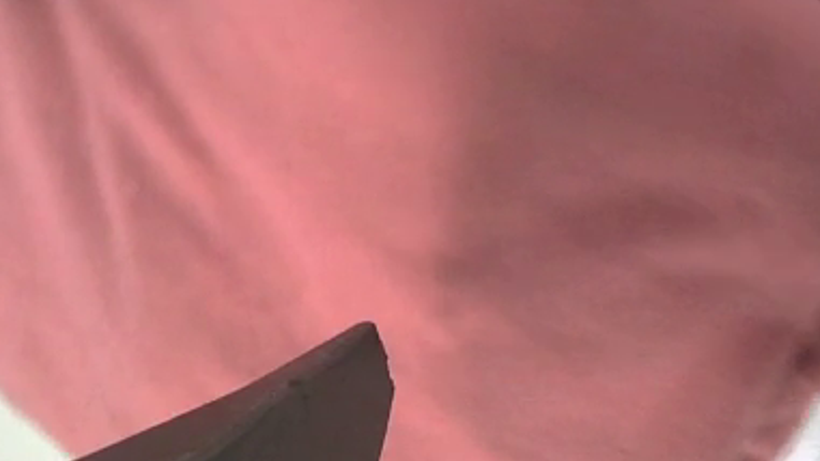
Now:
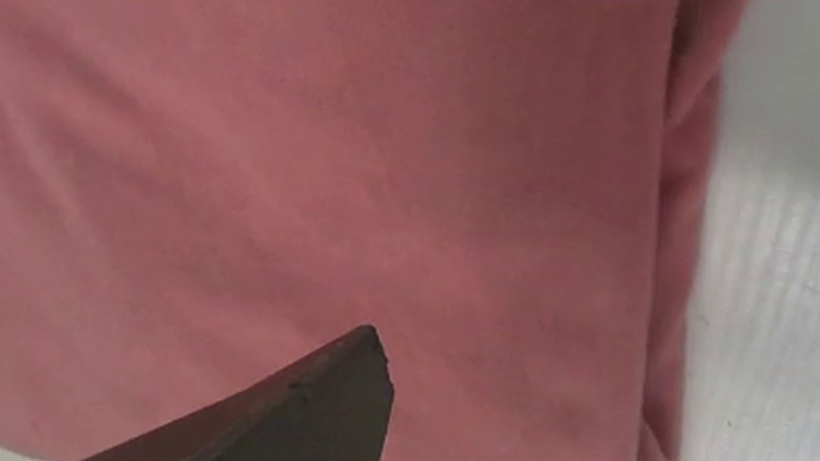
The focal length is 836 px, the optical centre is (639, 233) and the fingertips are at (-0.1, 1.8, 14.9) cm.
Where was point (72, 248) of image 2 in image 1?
[111, 275]
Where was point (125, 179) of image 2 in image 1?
[184, 232]
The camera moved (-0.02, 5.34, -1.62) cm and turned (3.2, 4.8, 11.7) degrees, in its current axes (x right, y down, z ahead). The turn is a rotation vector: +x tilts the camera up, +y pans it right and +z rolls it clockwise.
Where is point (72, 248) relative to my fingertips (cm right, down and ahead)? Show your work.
Same point in image 1: (111, 275)
Lens distortion: small
Without the rotation = (111, 275) rotated by (-3.2, -4.8, -11.7) degrees = (29, 447)
Disparity in y = 447 − 248 = 199 px
Pixels from centre = 447 − 233 = 214 px
Depth = (focal length × move down − pixels from centre × move ahead) / disparity = (836 × 5.34 − 214 × (-1.62)) / 199 = (4464.24 − (-346.68)) / 199 = 4810.92 / 199 = 24.2 cm
Right of the camera ≈ -16.6 cm
Down from the camera ≈ 0.5 cm
From the fingertips = (right, down, depth) − fingertips = (-16.6, 0.5, 24.2) − (-0.1, 1.8, 14.9) = (-16.5, -1.3, 9.3) cm
Would closing now pinch that exact spot? no
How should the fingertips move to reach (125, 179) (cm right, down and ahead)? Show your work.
Same point in image 1: (184, 232)
Lens distortion: small
Without the rotation = (184, 232) rotated by (-3.2, -4.8, -11.7) degrees = (102, 385)
Disparity in y = 385 − 179 = 206 px
Pixels from centre = 385 − 233 = 152 px
Depth = (focal length × move down − pixels from centre × move ahead) / disparity = (836 × 5.34 − 152 × (-1.62)) / 206 = (4464.24 − (-246.24)) / 206 = 4710.48 / 206 = 22.9 cm
Right of the camera = (x − centre x) × depth / focal length = (125 − 639) × 22.9 / 836 = -14.1 cm
Down from the camera = (y − centre y) × depth / focal length = (179 − 233) × 22.9 / 836 = -1.5 cm
From the fingertips = (right, down, depth) − fingertips = (-14.1, -1.5, 22.9) − (-0.1, 1.8, 14.9) = (-14.0, -3.3, 8.0) cm
Would closing now pinch that exact spot? no
